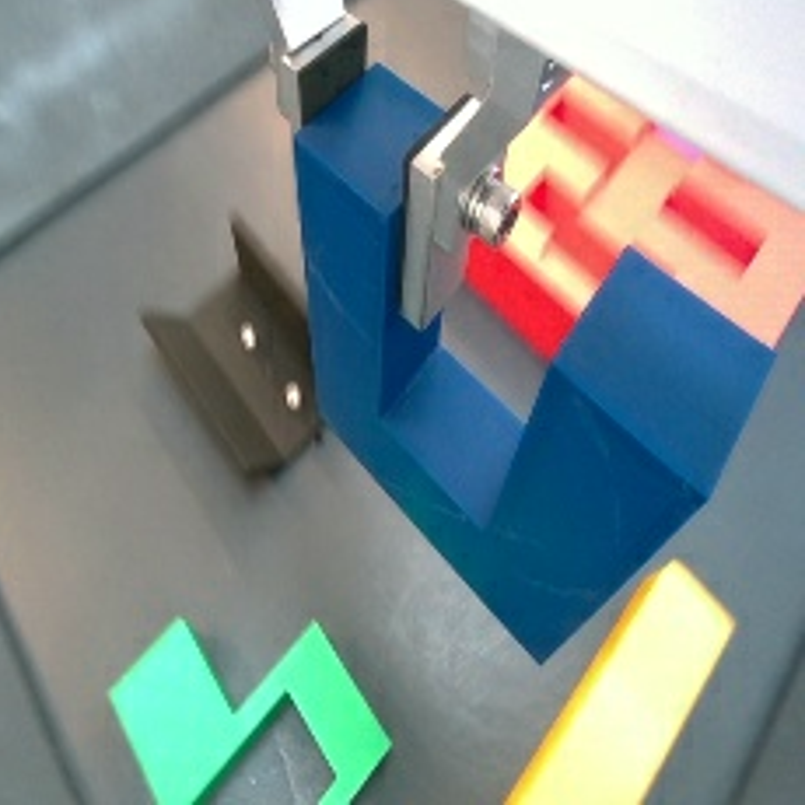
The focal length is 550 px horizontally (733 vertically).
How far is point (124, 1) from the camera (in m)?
0.472
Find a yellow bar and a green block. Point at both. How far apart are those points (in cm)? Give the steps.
Yellow bar: at (621, 726), depth ≈ 26.8 cm
Green block: at (173, 708), depth ≈ 28.1 cm
Difference in the image plane ≈ 22.6 cm
Depth difference = 28.1 - 26.8 = 1.3 cm
Total distance = sqrt(difference in the image plane^2 + depth difference^2) = sqrt(22.6^2 + 1.3^2) = 22.6 cm
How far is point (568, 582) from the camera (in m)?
0.136
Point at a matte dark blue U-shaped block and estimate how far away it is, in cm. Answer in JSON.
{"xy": [631, 428], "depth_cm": 9.3}
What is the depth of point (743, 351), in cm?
10.0
